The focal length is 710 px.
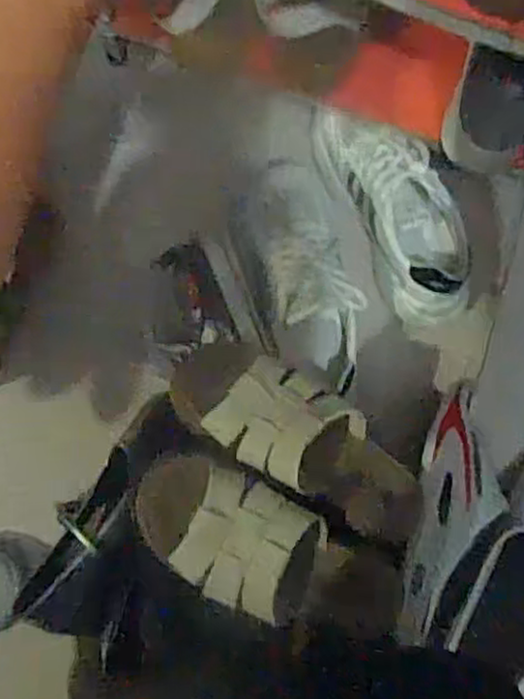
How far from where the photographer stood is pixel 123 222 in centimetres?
75.6

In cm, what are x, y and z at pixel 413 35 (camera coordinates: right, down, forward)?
(14.8, -30.6, 70.6)

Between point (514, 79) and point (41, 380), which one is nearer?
point (514, 79)

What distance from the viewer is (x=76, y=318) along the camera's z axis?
743 millimetres

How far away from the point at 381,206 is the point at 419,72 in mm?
163

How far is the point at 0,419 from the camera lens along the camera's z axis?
0.725 metres

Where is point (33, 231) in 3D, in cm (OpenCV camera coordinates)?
(-22.7, -11.7, 72.5)

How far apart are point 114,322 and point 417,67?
0.401 meters

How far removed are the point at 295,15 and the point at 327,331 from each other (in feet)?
0.936

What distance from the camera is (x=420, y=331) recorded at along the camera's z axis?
751mm

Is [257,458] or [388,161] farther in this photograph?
[388,161]

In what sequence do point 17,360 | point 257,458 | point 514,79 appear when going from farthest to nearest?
1. point 17,360
2. point 514,79
3. point 257,458

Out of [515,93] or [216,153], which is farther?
[216,153]

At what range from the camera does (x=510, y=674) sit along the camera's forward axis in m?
0.626

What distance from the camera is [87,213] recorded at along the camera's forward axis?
0.739 metres

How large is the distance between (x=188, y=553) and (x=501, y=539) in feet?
1.002

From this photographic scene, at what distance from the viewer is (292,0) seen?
2.107ft

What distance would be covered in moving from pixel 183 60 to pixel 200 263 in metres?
0.214

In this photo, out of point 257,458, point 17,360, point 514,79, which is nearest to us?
point 257,458

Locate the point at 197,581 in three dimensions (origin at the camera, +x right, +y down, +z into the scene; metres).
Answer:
(-0.050, 0.180, 0.545)

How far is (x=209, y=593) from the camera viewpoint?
545mm

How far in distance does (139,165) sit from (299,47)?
7.85 inches

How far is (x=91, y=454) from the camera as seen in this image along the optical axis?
29.55 inches
